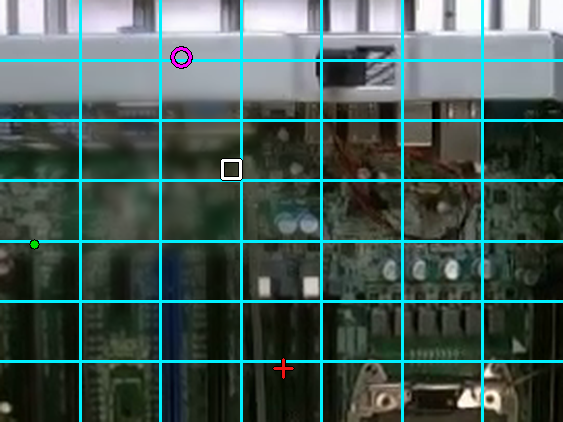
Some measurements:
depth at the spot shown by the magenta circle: 20.1 cm.
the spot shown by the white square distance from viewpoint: 35.6 cm.
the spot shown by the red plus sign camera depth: 35.8 cm.
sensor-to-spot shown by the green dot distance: 34.6 cm.
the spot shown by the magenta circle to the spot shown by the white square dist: 15.7 cm.
